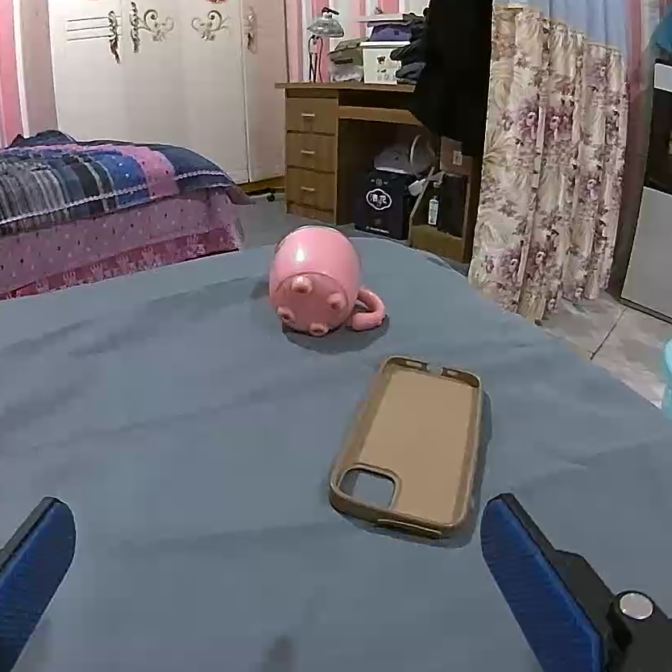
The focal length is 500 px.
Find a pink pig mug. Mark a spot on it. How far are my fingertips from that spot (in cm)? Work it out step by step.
Where the fingertips would meet: at (273, 493), depth ≈ 13.1 cm
Pink pig mug: at (317, 292), depth ≈ 38.3 cm
Ahead = object depth - fingertip depth = 38.3 - 13.1 = 25.2 cm
Right of the fingertips ≈ 3.3 cm
Down from the fingertips ≈ -9.0 cm
Straight-line distance = √(ahead² + right² + down²) = √(25.2² + 3.3² + (-9.0)²) = 27.0 cm
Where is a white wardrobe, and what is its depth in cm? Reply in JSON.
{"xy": [151, 59], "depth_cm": 231.8}
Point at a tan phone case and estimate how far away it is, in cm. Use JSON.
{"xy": [416, 429], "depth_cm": 30.0}
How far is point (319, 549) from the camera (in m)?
0.229
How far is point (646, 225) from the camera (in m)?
1.477
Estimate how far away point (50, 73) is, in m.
2.050
